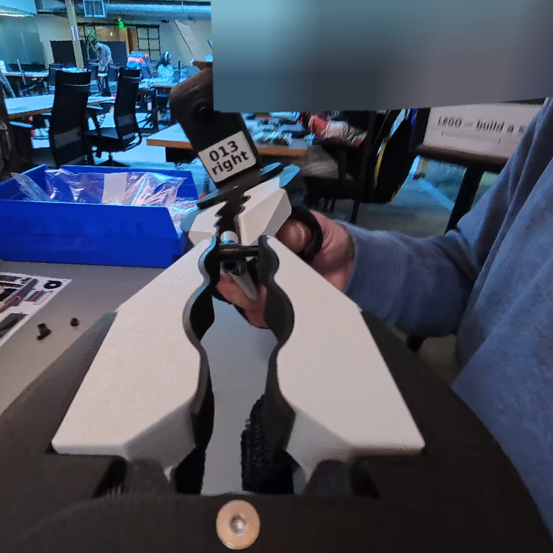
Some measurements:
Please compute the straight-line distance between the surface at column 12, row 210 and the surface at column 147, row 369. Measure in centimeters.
approximately 52.4 centimeters
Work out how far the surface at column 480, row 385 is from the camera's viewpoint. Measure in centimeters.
approximately 28.8 centimeters
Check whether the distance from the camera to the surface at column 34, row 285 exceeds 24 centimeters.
yes
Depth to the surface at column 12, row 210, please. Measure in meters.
approximately 0.455 meters
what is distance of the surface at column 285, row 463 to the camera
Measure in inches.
approximately 10.7 inches
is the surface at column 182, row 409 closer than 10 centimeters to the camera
yes
